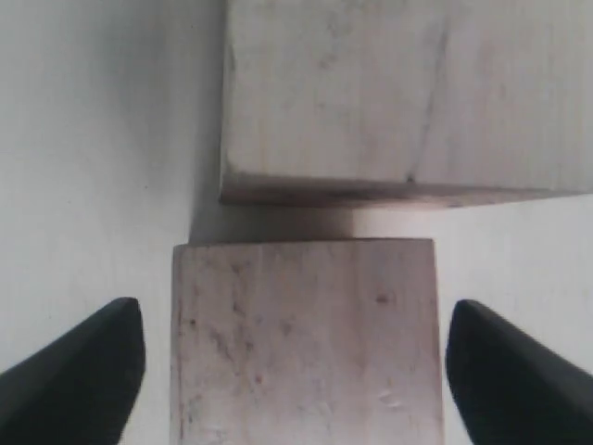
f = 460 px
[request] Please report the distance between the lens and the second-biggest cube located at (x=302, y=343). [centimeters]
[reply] About 10cm.
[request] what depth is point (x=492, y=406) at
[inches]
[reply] Its depth is about 4in.
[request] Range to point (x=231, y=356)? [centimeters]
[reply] Maybe 9cm.
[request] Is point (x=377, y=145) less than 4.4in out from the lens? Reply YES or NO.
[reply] YES
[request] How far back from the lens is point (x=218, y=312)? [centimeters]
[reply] Somewhere near 9cm.
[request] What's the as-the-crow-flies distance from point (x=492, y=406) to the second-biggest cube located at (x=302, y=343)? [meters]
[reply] 0.04m
